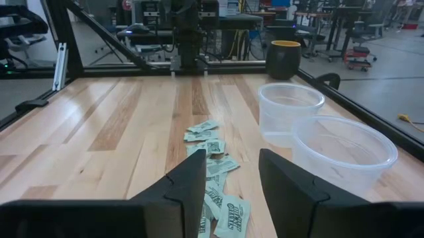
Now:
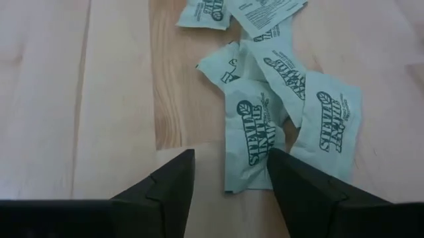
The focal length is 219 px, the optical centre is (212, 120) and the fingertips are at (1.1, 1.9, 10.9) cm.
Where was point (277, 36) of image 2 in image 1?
[215, 181]
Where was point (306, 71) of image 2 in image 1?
[224, 195]
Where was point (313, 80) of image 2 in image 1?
[225, 199]
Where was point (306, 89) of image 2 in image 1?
[222, 203]
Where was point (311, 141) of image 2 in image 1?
[224, 224]
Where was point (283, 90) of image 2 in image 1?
[211, 204]
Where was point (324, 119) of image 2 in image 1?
[230, 215]
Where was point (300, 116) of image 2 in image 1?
[218, 214]
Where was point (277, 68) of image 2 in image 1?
[210, 194]
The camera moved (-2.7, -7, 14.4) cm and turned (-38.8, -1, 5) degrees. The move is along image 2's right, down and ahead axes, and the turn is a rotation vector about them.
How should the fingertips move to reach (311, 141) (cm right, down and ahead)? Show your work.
In image 1: (224, 224)
Lens distortion: small
Without the rotation = (224, 224) rotated by (38.8, 1, -5) degrees = (229, 67)
Disparity in x = 229 - 311 = -82 px
Pixels from centre = 229 - 212 = 17 px
Depth = (focal length * move right - pixels from centre * move ahead) / disparity = (219 * (-2.7) - 17 * 14.4) / (-82) = (-591.3 - 244.8) / (-82) = -836.1 / (-82) = 10.2 cm
Right of the camera = (x - centre x) * depth / focal length = (311 - 212) * 10.2 / 219 = 4.6 cm
Down from the camera = (y - centre y) * depth / focal length = (141 - 120) * 10.2 / 219 = 1.0 cm
Offset = (right, down, depth) - fingertips = (4.6, 1.0, 10.2) - (1.1, 1.9, 10.9) = (3.5, -0.9, -0.7) cm
Between the fingers? maybe
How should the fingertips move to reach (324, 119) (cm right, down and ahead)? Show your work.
In image 1: (230, 215)
Lens distortion: small
Without the rotation = (230, 215) rotated by (38.8, 1, -5) degrees = (234, 58)
Disparity in x = 234 - 324 = -90 px
Pixels from centre = 234 - 212 = 22 px
Depth = (focal length * move right - pixels from centre * move ahead) / disparity = (219 * (-2.7) - 22 * 14.4) / (-90) = (-591.3 - 316.8) / (-90) = -908.1 / (-90) = 10.1 cm
Right of the camera = (x - centre x) * depth / focal length = (324 - 212) * 10.1 / 219 = 5.2 cm
Down from the camera = (y - centre y) * depth / focal length = (119 - 120) * 10.1 / 219 = 0.0 cm
Offset = (right, down, depth) - fingertips = (5.2, 0.0, 10.1) - (1.1, 1.9, 10.9) = (4.1, -1.9, -0.8) cm
Between the fingers? no
